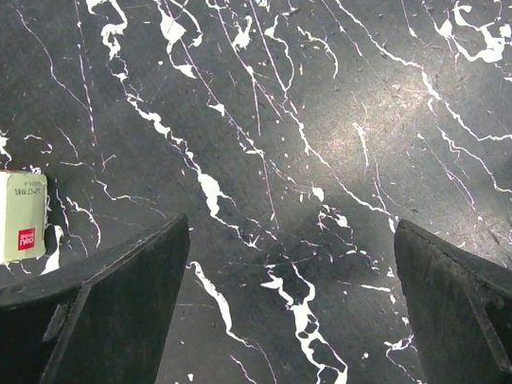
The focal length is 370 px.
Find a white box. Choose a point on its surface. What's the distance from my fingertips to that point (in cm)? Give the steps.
Where the fingertips would meet: at (286, 225), depth ≈ 14.9 cm
White box: at (21, 193), depth ≈ 22.6 cm
Forward = object depth - fingertip depth = 22.6 - 14.9 = 7.7 cm
Right of the fingertips ≈ -16.5 cm
Down from the fingertips ≈ -0.9 cm
Straight-line distance = √(forward² + right² + down²) = √(7.7² + (-16.5)² + (-0.9)²) = 18.2 cm
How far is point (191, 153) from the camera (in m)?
0.239
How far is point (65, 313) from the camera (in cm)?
7.1
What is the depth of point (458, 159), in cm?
21.8
